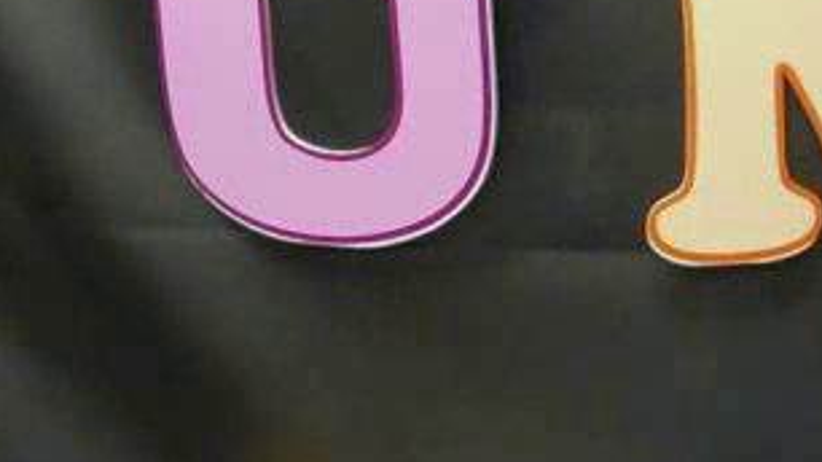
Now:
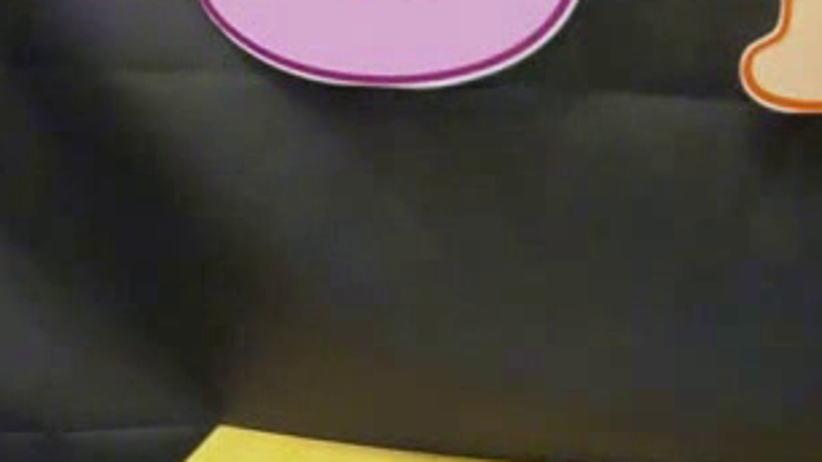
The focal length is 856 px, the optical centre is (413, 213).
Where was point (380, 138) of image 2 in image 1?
[337, 288]
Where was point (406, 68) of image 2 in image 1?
[350, 230]
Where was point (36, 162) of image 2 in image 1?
[60, 295]
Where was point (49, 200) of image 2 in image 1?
[73, 328]
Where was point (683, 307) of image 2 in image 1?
[619, 438]
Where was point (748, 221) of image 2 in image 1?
[673, 360]
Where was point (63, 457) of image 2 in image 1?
out of view
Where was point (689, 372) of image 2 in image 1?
out of view
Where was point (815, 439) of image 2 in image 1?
out of view
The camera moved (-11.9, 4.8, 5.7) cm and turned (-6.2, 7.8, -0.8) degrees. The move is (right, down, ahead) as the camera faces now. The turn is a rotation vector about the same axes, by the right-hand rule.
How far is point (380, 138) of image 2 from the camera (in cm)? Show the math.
In image 1: (337, 288)
Lens distortion: too large to triangulate
Estimated depth ≈ 55.5 cm
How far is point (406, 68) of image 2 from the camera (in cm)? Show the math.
In image 1: (350, 230)
Lens distortion: too large to triangulate
Estimated depth ≈ 53.2 cm
